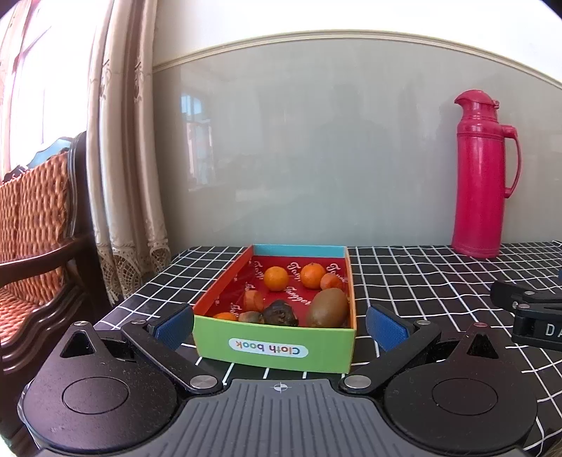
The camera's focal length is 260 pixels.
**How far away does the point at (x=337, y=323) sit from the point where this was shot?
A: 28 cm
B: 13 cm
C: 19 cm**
A: 28 cm

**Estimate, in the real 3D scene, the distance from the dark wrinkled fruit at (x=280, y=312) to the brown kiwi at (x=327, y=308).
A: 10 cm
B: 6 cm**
B: 6 cm

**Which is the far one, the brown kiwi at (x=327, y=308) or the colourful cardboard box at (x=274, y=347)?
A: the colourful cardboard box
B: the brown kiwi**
B: the brown kiwi

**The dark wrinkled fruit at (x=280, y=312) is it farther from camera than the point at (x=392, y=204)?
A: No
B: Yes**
A: No

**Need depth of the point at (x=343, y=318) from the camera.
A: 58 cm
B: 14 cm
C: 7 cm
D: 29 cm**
D: 29 cm

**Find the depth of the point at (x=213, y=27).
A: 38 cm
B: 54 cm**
B: 54 cm

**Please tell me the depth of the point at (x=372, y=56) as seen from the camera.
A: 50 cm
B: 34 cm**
A: 50 cm

